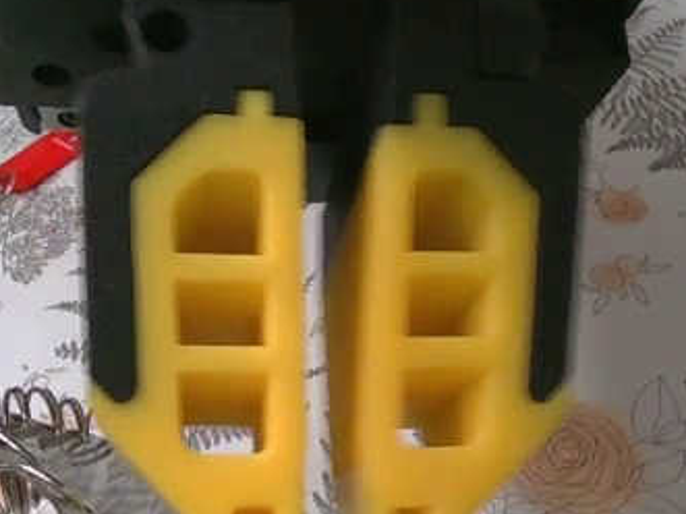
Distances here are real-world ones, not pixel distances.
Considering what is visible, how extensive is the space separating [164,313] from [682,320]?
23.5cm

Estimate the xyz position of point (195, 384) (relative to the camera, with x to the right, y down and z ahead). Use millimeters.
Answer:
(-18, 15, 96)

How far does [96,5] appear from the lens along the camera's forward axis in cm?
10.8

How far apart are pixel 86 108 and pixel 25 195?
279 mm

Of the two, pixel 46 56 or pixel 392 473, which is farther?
pixel 46 56

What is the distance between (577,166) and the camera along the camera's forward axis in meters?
0.10

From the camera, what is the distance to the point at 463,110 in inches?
3.96

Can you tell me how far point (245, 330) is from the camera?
0.10 meters

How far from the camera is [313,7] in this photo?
0.359 ft

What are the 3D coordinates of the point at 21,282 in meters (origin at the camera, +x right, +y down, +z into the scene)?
(-0.127, 0.010, 0.314)

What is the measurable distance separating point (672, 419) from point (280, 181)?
0.20m

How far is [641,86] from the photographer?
0.38m

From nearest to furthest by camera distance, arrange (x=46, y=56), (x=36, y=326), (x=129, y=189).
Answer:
(x=129, y=189)
(x=46, y=56)
(x=36, y=326)

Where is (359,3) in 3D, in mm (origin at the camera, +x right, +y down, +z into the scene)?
(2, -33, 110)

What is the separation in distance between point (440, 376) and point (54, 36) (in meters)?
0.07

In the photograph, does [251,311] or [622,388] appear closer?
[251,311]

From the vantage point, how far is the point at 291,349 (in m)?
0.10

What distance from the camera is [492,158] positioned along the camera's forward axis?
0.10 meters

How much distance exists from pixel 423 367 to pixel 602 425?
0.582 ft

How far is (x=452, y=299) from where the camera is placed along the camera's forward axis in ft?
0.34

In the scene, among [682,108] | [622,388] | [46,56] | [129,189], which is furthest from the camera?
[682,108]

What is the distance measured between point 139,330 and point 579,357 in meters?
0.21
